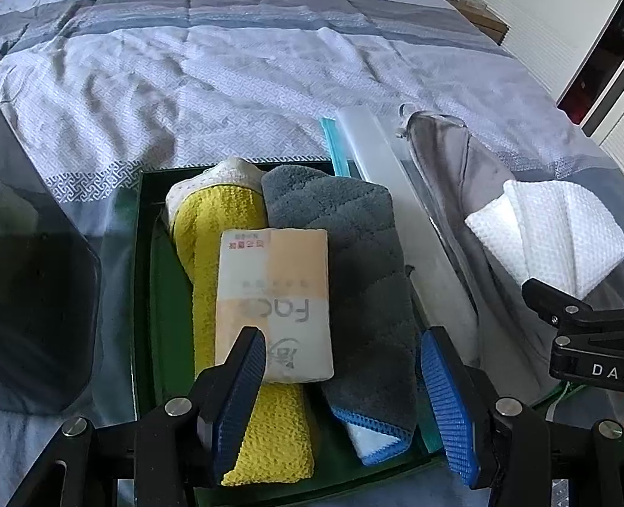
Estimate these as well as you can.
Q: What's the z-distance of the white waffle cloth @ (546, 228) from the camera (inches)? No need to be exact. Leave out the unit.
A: 8
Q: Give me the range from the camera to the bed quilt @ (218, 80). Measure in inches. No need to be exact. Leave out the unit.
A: 14
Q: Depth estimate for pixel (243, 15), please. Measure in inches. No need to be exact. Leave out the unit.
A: 20
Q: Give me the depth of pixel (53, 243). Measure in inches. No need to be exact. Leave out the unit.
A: 6
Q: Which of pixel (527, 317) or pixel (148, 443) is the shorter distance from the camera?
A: pixel (148, 443)
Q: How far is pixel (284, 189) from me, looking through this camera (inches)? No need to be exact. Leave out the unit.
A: 9
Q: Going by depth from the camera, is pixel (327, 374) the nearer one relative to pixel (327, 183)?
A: Yes.
